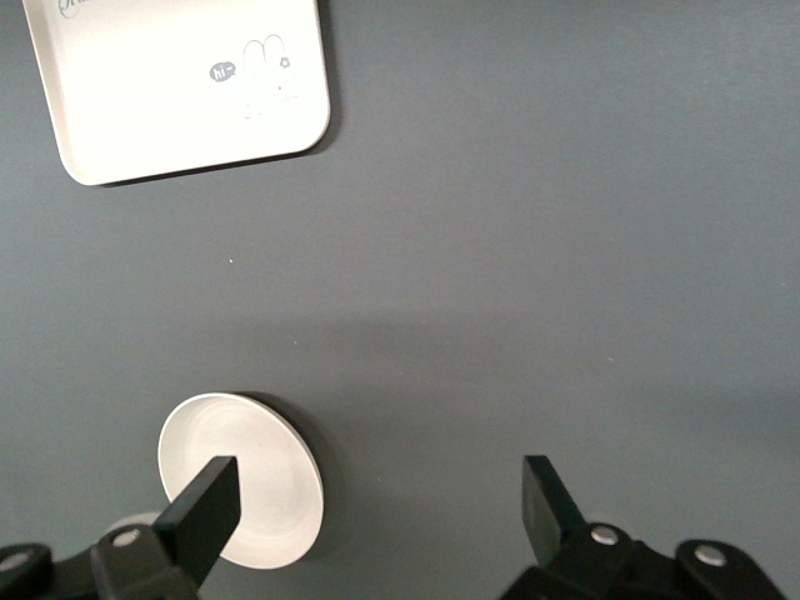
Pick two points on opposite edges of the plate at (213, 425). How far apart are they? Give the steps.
True size ≈ 19.8 cm
Edge pixels: (178, 406), (309, 547)
Size in pixels = √((309 − 178)² + (547 − 406)²) = 192 px
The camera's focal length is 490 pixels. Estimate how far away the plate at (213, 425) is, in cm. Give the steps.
Depth = focal length × true size / size in pixels = 490 × 19.8 / 192 = 50.5 cm
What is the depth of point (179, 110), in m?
0.451
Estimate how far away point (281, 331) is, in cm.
47.0
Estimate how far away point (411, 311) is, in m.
0.425
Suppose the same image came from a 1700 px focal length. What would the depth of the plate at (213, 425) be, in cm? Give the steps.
Depth = focal length × true size / size in pixels = 1700 × 19.8 / 192 = 175.3 cm
